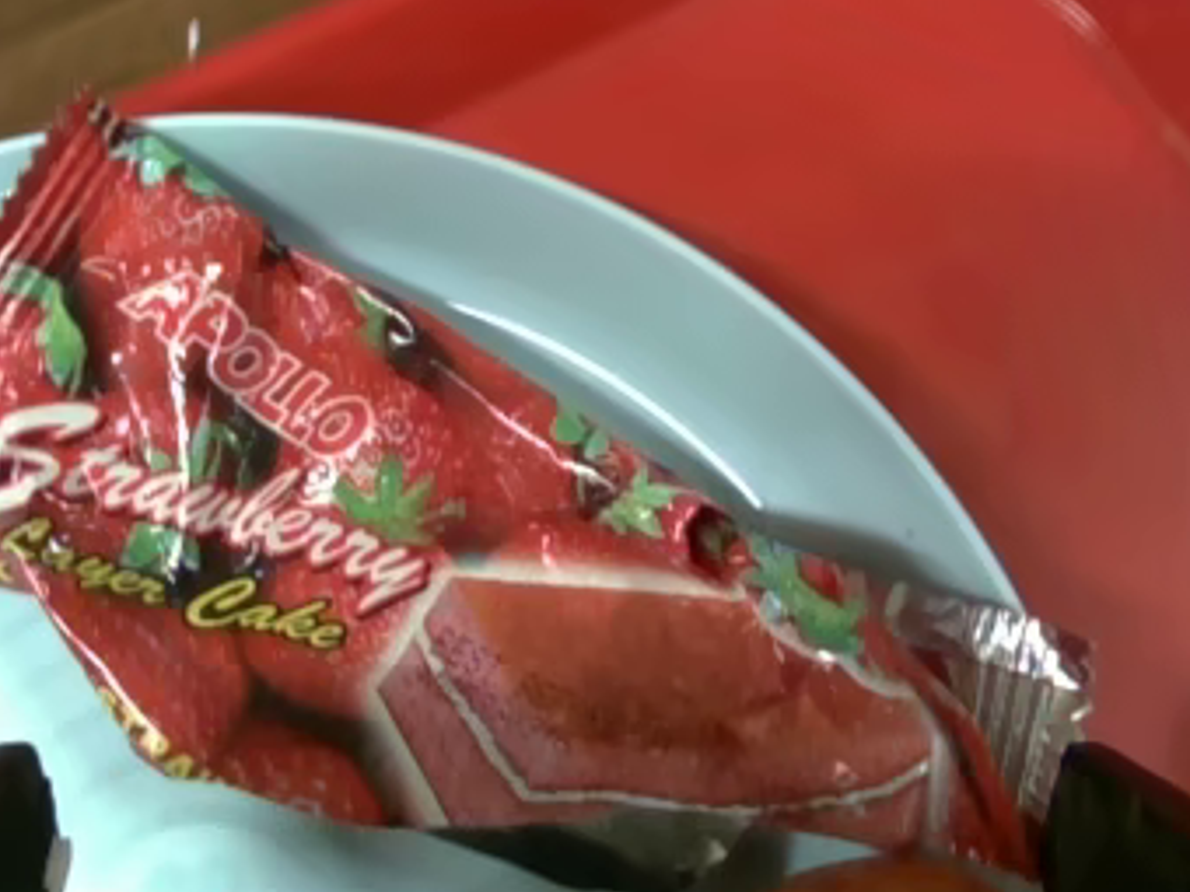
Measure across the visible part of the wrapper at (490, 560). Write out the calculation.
Physical size ≈ 4.6 cm
Edge pixels: (348, 820), (574, 409)
Size in pixels = √((574 − 348)² + (820 − 409)²) = 469 px
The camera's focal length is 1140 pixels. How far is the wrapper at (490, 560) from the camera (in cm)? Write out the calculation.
Distance = focal length × physical size ÷ size in pixels = 1140 × 4.6 ÷ 469 = 11.2 cm
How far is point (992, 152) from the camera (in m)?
0.151
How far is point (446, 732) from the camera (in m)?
0.108
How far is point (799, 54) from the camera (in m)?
0.156
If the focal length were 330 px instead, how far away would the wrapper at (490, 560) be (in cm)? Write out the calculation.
Distance = focal length × physical size ÷ size in pixels = 330 × 4.6 ÷ 469 = 3.2 cm
